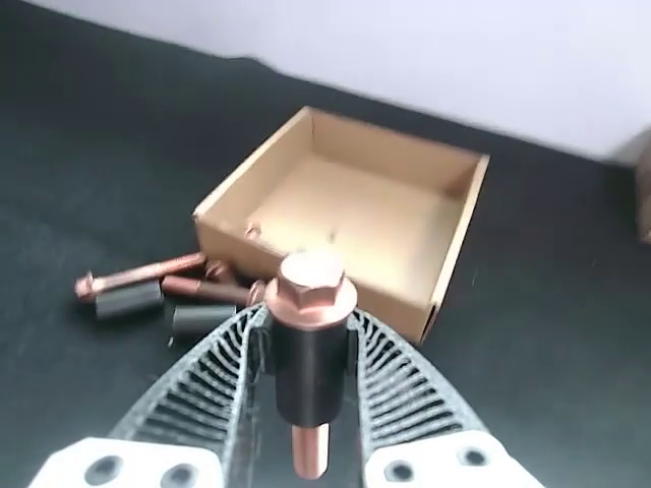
As seen in the photo, which lies farther from the camera: point column 245, row 34 or point column 267, row 200? point column 245, row 34
What's the range from the camera to point column 552, row 166 in cm? A rough figure will do. Number only. 45
Estimate how far point column 402, row 435 lies from point column 245, row 34 in the physical scene. Give it in cm. A rough figure will do. Number only. 55
Based on this photo, what's the distance between point column 447, row 196 and point column 159, row 256 in cm? A rough figure will do. Number only. 23
Point column 447, row 196 and point column 159, row 256: which one is nearer to the camera? point column 159, row 256
Tell me if point column 235, row 285 is beyond 10cm from the camera. (yes/no) Yes
Quick sanity check: point column 402, row 435 more than 13cm out from the camera? (yes/no) No
